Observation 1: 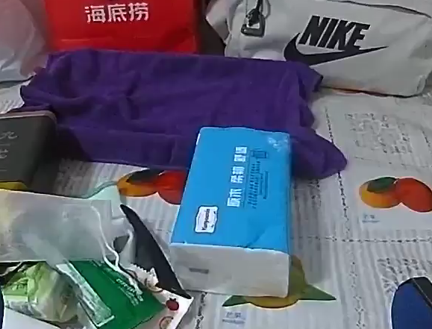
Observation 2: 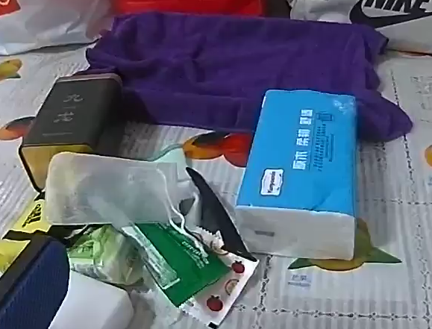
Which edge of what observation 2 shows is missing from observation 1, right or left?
left

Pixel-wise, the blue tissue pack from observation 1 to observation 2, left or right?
right

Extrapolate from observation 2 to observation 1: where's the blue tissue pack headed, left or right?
left

